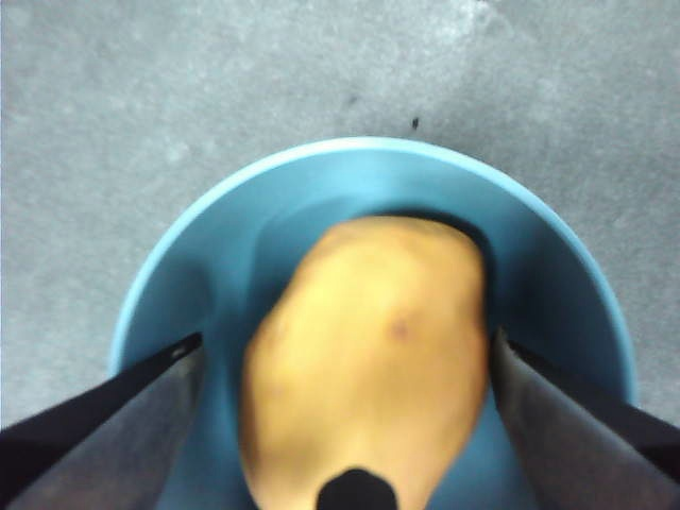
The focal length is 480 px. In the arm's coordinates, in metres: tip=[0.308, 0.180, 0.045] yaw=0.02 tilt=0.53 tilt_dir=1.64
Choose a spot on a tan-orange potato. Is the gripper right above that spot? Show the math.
Tan-orange potato: at (366, 361)
Where the gripper would land: (348, 345)
Offset right in the picture ≈ 0.005 m
Offset up in the picture ≈ -0.002 m
Picture right, in the arm's axes = (cos(yaw), sin(yaw)) = (cos(0.02), sin(0.02)) = (1.000, 0.020)
Picture up, in the arm's axes = (-sin(yaw), cos(yaw)) = (-0.020, 1.000)
Move = offset right × picture right + offset up × picture up = 0.005 × (1.000, 0.020) + (-0.002) × (-0.020, 1.000) = (0.005, -0.002) m
Goal = tip + move = (0.308, 0.180) + (0.005, -0.002) = (0.313, 0.178) m
Length of the move = √(0.005² + (-0.002)²) = 0.005 m
Lined up (within 0.02 m)? 0.005 < 0.02, so yes
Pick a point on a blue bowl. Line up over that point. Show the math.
Blue bowl: at (214, 245)
Where the gripper would land: (348, 345)
Offset right in the picture ≈ -0.036 m
Offset up in the picture ≈ 0.027 m
Picture right, in the arm's axes = (cos(yaw), sin(yaw)) = (cos(0.02), sin(0.02)) = (1.000, 0.020)
Picture up, in the arm's axes = (-sin(yaw), cos(yaw)) = (-0.020, 1.000)
Move = offset right × picture right + offset up × picture up = -0.036 × (1.000, 0.020) + 0.027 × (-0.020, 1.000) = (-0.037, 0.026) m
Goal = tip + move = (0.308, 0.180) + (-0.037, 0.026) = (0.271, 0.206) m
Length of the move = √((-0.037)² + 0.026²) = 0.045 m
Already lined up (within 0.02 m)? 0.045 ≥ 0.02, so no
